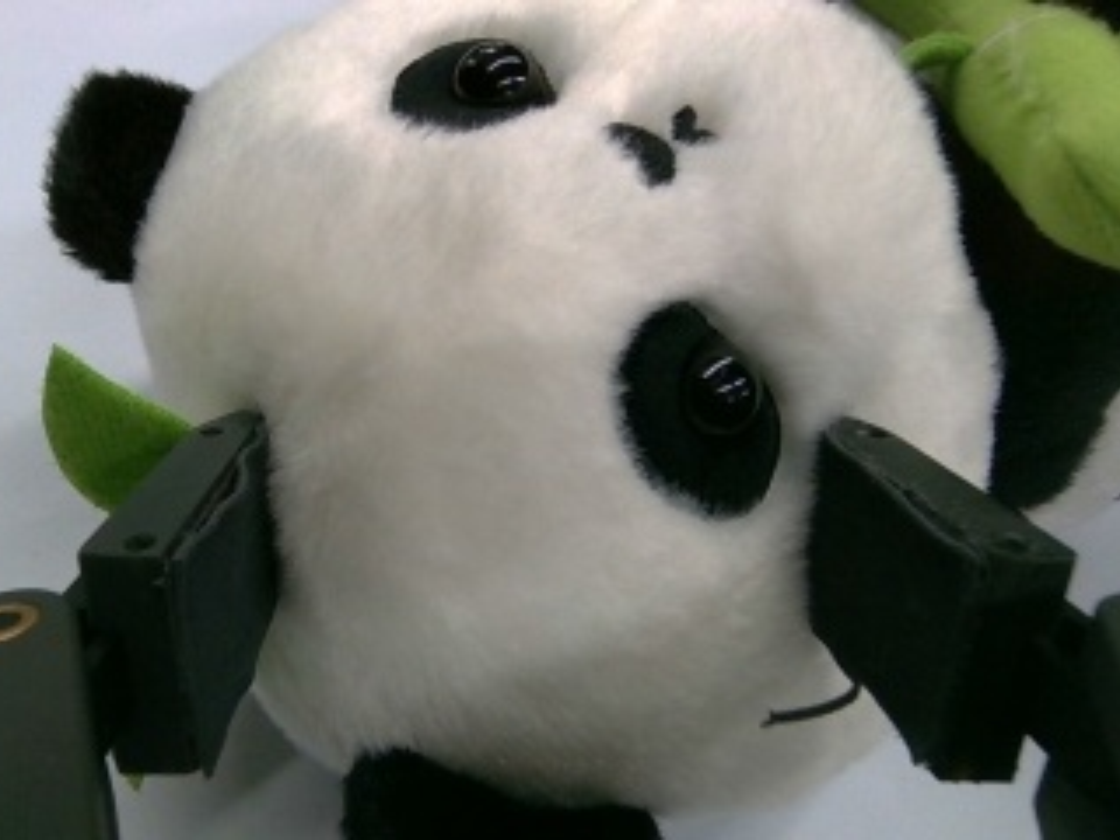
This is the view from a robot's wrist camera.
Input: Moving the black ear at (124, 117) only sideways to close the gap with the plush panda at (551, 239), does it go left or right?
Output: right
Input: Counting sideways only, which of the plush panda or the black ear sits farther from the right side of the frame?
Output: the black ear
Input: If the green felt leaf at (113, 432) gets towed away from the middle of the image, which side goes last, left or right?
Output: right
